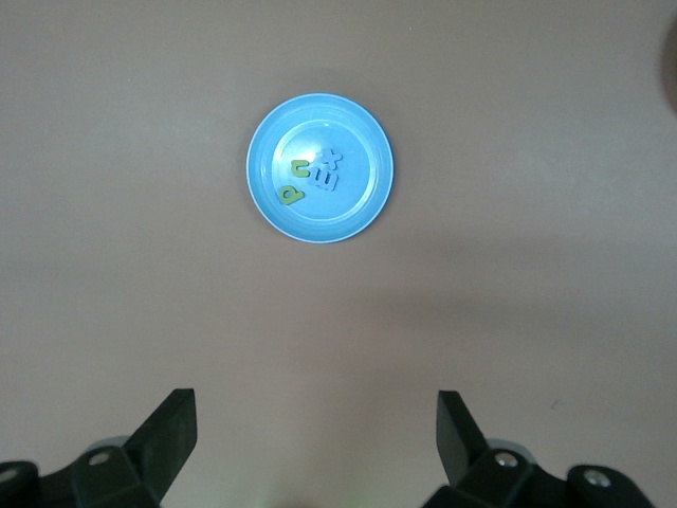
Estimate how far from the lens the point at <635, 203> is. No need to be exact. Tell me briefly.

Estimated at 59 centimeters.

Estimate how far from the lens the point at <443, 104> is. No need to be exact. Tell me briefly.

Estimated at 56 centimeters.

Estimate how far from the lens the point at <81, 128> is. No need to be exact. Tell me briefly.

Estimated at 57 centimeters.

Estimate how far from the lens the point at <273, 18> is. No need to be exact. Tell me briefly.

Estimated at 54 centimeters.

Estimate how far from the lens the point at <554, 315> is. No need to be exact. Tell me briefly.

Estimated at 62 centimeters.

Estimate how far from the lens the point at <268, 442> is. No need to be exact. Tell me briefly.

Estimated at 66 centimeters.

